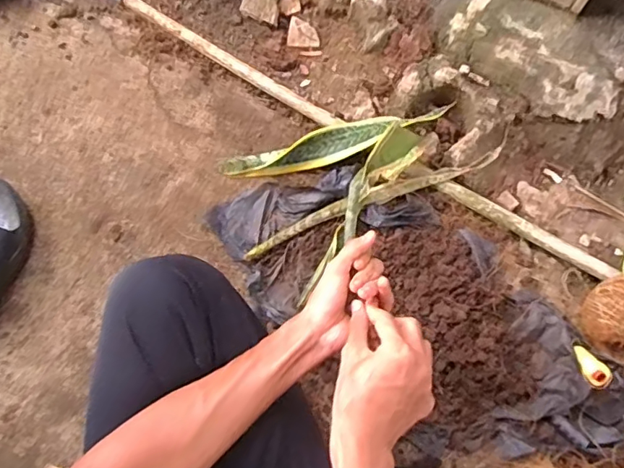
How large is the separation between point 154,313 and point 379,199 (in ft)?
1.254

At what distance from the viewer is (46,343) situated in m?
0.675

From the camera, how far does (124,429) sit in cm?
43.1

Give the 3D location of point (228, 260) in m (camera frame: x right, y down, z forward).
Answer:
(-0.117, 0.037, 0.714)

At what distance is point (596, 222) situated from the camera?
76.9cm

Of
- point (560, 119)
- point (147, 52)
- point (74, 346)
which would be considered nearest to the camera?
point (74, 346)

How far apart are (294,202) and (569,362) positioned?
40.4cm

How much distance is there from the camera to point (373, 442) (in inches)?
16.62

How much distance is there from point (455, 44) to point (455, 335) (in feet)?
1.384

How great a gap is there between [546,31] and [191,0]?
0.548 m

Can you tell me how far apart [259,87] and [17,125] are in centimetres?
39.0

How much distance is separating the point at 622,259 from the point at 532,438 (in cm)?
27.4

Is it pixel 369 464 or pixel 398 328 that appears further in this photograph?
pixel 398 328

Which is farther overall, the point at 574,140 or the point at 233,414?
the point at 574,140

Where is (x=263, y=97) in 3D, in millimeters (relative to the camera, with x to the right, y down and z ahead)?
(-78, -219, 817)

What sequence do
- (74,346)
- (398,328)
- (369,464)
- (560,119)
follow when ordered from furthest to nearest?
1. (560,119)
2. (74,346)
3. (398,328)
4. (369,464)

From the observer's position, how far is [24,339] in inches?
26.67

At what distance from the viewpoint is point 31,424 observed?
0.641m

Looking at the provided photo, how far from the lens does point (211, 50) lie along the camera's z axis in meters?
0.819

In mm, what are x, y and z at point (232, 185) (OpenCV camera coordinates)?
(-119, -72, 755)

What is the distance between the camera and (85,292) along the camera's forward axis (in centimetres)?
69.6

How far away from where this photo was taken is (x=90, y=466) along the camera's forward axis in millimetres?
402

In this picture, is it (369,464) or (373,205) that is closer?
(369,464)
